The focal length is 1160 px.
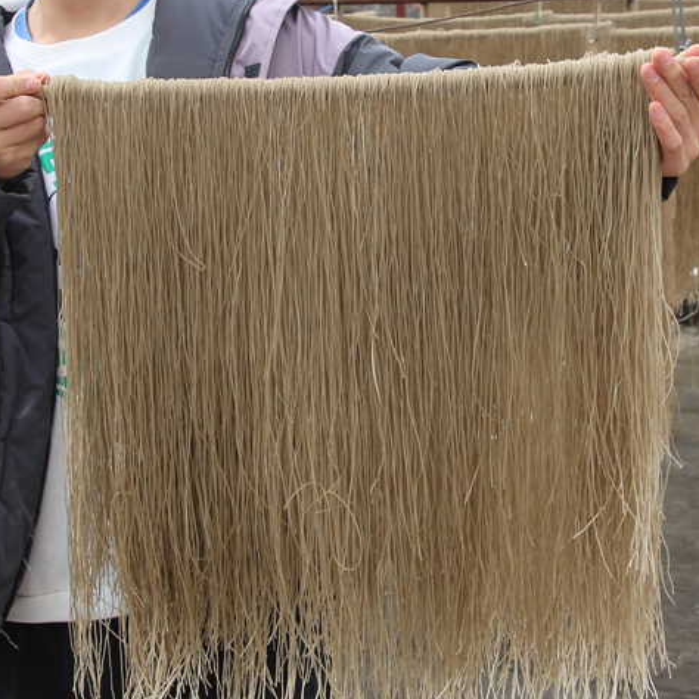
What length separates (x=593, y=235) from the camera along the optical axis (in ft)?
4.43

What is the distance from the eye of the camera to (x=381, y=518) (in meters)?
1.43

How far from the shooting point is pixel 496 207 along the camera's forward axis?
1359 millimetres

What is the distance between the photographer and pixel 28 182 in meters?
1.31

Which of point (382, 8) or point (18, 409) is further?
point (382, 8)

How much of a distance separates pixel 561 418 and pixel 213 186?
1.63ft

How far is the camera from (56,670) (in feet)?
4.97

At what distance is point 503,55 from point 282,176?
10.1 ft

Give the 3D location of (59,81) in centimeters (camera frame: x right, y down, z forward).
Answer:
(-33, -30, 130)

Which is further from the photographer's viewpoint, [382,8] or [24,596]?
[382,8]

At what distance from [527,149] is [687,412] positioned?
5.70 metres

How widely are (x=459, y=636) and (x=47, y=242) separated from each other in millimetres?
699

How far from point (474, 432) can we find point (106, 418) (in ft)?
1.44

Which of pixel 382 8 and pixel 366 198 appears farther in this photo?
pixel 382 8

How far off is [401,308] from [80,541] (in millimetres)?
467

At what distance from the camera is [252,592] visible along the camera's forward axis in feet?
4.75

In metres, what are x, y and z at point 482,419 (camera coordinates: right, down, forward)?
(0.16, 0.08, 1.41)

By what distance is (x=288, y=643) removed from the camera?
1.48 metres

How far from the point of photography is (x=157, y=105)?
53.1 inches

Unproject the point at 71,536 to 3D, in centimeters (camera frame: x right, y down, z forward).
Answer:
(-33, 22, 138)

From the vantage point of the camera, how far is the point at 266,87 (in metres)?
1.35
